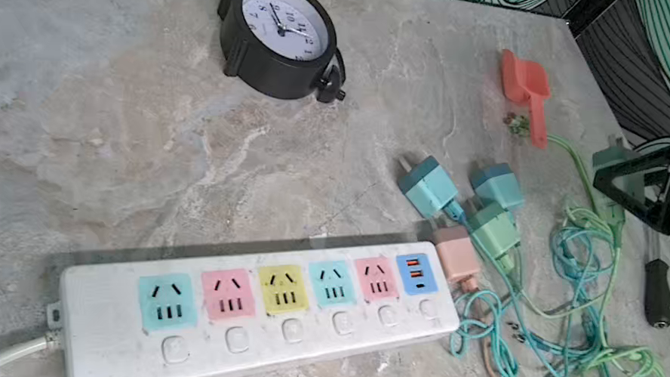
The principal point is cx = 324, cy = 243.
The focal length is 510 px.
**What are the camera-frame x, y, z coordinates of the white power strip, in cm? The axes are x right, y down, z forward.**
[-8.9, 3.7, 33.0]

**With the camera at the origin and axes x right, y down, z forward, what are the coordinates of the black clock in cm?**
[-3.4, -19.6, 47.2]

